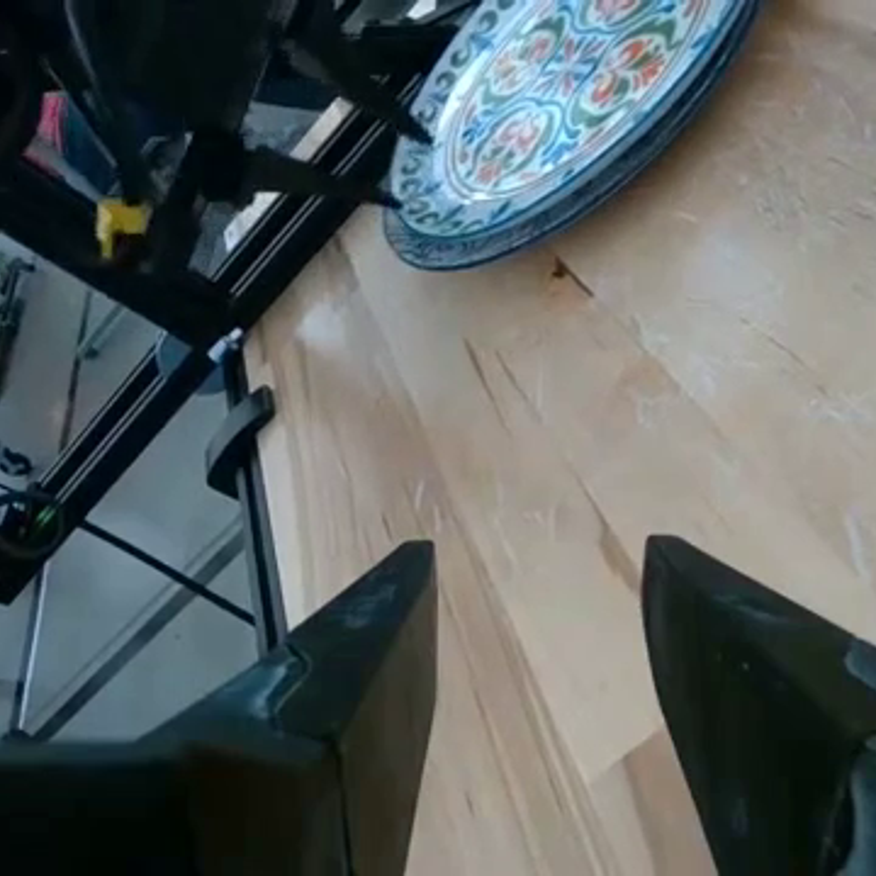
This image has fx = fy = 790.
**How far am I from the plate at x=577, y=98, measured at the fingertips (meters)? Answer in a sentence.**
I'd put it at 0.281 meters.

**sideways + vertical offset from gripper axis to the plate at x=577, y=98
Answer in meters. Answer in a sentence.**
The gripper should go 0.033 meters to the right and 0.073 meters up.

